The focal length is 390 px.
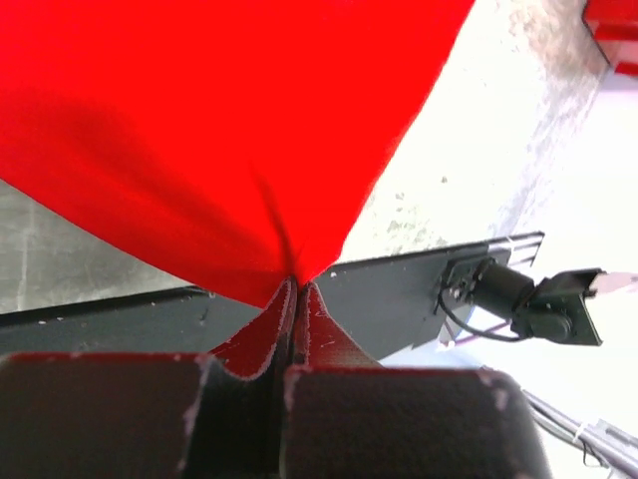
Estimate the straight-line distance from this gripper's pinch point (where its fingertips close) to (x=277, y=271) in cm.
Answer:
3.9

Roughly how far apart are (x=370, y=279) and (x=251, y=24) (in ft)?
0.748

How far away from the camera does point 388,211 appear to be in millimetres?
318

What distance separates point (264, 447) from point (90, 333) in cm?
15.1

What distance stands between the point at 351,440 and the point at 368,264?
0.301 meters

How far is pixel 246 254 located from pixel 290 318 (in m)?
0.087

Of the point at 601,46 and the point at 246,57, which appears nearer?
the point at 246,57

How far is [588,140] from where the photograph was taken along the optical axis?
657mm

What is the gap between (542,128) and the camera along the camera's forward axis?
19.50 inches

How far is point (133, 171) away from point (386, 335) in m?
0.310

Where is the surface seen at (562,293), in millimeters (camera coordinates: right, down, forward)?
(262, 55, 412)

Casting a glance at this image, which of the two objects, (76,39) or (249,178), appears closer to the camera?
(76,39)

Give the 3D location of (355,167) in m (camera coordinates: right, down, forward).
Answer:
(0.019, -0.038, 0.199)

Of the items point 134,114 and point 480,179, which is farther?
point 480,179

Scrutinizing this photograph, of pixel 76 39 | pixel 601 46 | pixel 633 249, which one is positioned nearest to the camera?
pixel 76 39

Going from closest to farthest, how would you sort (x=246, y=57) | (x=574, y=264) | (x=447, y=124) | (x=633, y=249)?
(x=246, y=57)
(x=447, y=124)
(x=633, y=249)
(x=574, y=264)

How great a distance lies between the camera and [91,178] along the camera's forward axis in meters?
0.151

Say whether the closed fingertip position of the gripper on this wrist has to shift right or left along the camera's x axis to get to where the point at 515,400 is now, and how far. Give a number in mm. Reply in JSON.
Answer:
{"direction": "right", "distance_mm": 22}

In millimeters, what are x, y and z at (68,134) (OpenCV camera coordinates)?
(-91, -39, 141)

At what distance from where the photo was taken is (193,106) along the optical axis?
0.515ft

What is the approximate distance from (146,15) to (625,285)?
45.5cm

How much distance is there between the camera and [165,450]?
30 millimetres

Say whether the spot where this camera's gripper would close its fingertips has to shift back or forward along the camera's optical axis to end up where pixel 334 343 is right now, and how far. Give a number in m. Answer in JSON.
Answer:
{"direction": "back", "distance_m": 0.063}

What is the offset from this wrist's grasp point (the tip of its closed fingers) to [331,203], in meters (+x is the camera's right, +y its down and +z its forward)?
(0.013, -0.037, 0.048)

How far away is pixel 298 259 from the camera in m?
0.188

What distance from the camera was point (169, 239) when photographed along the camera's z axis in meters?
0.174

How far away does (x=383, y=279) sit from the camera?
35.1 centimetres
